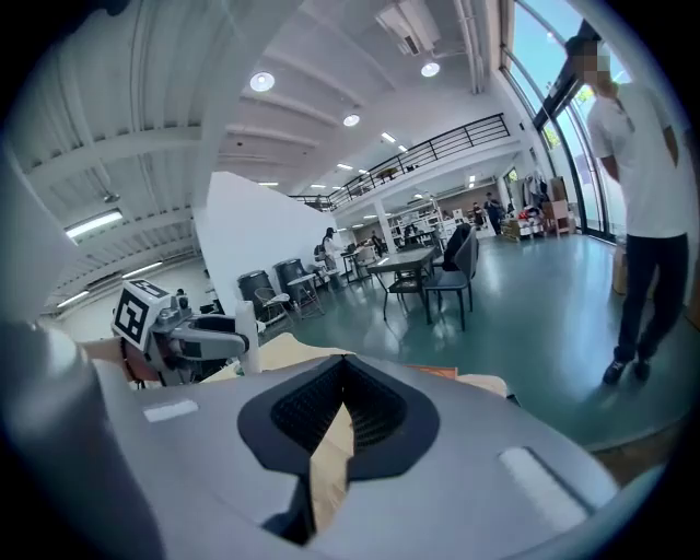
Query: With pixel (435, 353) as zero, what's the depth of pixel (259, 138)?
Result: About 347 centimetres further away.
Query: Compute the depth of pixel (315, 124) in camera coordinates.
Result: I'd estimate 476 centimetres.
Query: Pixel (252, 218) closer than 700 centimetres to the lens? Return a boolean.
Result: true
Query: How much is the distance from pixel (490, 299) to pixel (315, 124)?
Result: The distance is about 725 centimetres.
Query: How far away does pixel (368, 350) sit from the point where this was shot?
Result: It's 142 centimetres away.
Query: Please give distance of pixel (259, 138) from pixel (288, 230).
Result: Roughly 429 centimetres in a straight line.
Query: What's the camera's distance to pixel (490, 299)?
Result: Looks like 142 centimetres.
